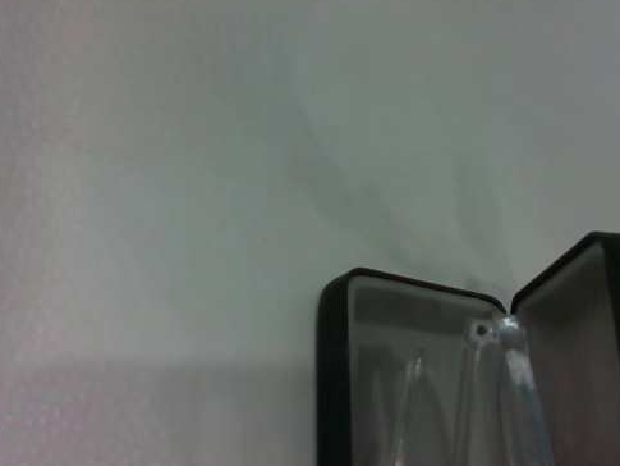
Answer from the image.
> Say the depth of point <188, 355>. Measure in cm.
21.0 cm from the camera.
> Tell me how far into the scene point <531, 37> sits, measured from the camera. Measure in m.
0.308 m.
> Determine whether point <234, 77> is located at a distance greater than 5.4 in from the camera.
yes
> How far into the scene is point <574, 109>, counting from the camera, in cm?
Looks like 30.9 cm.
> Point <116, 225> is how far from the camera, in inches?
Roughly 8.3 in from the viewpoint.
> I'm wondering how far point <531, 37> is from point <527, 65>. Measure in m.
approx 0.014 m
